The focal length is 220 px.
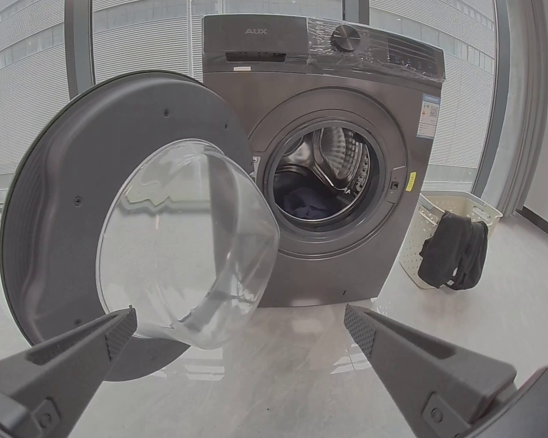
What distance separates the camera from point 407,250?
936mm

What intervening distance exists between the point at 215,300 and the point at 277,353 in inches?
14.39

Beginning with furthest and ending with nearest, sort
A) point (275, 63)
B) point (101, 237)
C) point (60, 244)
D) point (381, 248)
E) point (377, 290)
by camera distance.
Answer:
point (377, 290), point (381, 248), point (275, 63), point (101, 237), point (60, 244)

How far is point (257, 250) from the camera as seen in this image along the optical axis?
0.394 m

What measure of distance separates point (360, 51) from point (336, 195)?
55.2 centimetres

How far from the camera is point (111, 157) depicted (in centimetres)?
15.6

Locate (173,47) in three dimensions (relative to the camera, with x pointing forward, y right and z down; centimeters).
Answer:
(86.7, -49.0, -88.6)

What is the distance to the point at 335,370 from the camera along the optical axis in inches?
22.83

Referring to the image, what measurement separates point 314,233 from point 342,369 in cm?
41.2

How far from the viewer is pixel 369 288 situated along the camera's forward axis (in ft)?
2.518

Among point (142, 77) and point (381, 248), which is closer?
point (142, 77)

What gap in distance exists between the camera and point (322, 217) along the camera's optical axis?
70.7 cm

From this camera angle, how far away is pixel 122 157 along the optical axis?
0.167 metres

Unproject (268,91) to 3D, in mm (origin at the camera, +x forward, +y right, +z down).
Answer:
(412, -5, -259)

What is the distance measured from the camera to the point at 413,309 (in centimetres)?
77.6

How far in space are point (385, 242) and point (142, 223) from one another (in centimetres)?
65.9

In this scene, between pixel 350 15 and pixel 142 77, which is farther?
pixel 350 15

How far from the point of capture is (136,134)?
17.5 cm

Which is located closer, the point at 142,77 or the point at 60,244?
the point at 60,244

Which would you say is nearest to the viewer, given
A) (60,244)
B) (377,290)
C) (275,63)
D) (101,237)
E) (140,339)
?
(60,244)

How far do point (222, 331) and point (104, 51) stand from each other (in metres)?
1.438

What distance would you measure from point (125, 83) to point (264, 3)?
1.168 meters

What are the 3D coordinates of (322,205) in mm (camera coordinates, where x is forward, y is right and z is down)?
(733, 158, -42)
